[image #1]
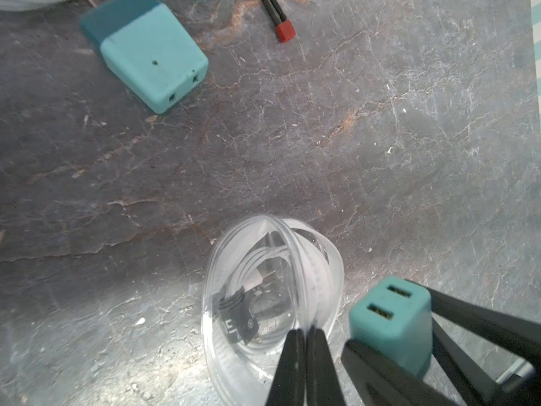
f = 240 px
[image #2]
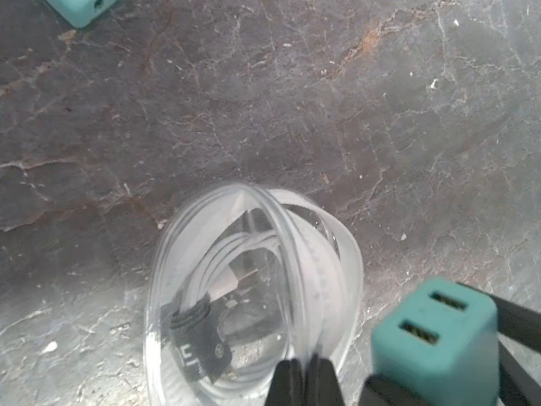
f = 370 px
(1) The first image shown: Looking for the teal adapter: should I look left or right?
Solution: right
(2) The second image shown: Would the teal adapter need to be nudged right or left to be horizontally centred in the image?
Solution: left
